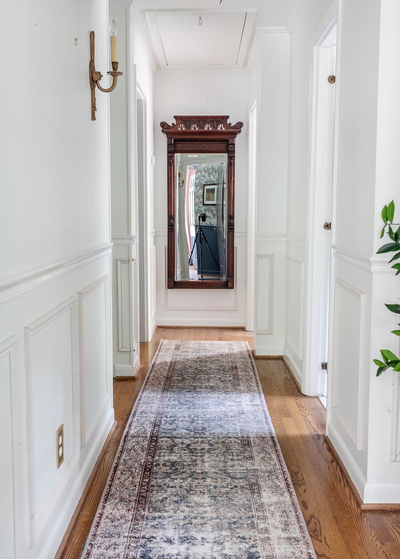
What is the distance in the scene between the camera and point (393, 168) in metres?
1.93

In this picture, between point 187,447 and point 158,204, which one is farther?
point 158,204

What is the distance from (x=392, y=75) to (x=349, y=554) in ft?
5.65

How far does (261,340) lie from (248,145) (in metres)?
2.10

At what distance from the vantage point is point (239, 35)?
4211 millimetres

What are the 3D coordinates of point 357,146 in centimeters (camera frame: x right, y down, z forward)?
(67, -57, 217)

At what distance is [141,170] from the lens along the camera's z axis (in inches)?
178

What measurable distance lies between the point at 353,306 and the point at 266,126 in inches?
92.5

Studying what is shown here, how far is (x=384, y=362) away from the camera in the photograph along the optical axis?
1910 millimetres

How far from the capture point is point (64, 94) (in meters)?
1.84

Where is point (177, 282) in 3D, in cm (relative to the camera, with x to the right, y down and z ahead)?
(-24, 3, 541)

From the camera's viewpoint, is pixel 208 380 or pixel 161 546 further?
pixel 208 380

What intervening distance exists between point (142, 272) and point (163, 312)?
3.43ft

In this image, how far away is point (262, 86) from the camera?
4.09 meters

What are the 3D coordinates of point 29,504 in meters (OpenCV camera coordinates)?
(-0.49, 0.65, 1.47)

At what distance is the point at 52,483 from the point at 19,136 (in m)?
1.14

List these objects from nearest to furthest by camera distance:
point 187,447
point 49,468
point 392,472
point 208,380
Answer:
point 49,468, point 392,472, point 187,447, point 208,380

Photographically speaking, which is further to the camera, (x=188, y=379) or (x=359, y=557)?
(x=188, y=379)

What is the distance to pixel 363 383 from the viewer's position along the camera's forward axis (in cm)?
210

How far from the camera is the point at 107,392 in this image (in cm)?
277

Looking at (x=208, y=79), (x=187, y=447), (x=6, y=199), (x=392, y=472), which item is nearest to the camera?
(x=6, y=199)

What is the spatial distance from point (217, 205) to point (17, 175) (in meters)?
4.01

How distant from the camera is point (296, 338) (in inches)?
149
